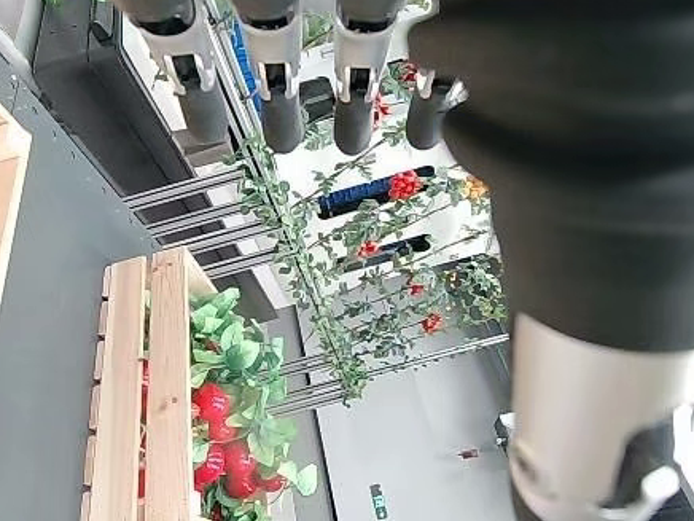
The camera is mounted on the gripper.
From the camera's point of view, is the surface at (175, 459) or the surface at (521, 336) farther away?
[a] the surface at (521, 336)
[b] the surface at (175, 459)
-> b
Give the depth of the surface at (43, 458) relative to the camera.
[a] 122 centimetres
[b] 268 centimetres
[c] 55 centimetres
[d] 590 centimetres
-> c
Of the surface at (543, 485) and the surface at (96, 430), which has the smaller depth?
[a] the surface at (96, 430)
[b] the surface at (543, 485)
-> b
How far does the surface at (27, 360) lie from the point of view of this shot?
[a] 115 centimetres
[b] 14 centimetres
[c] 29 centimetres
[d] 58 centimetres
-> d
Let me know the depth of the surface at (97, 480).
[a] 34 centimetres
[b] 62 centimetres
-> b
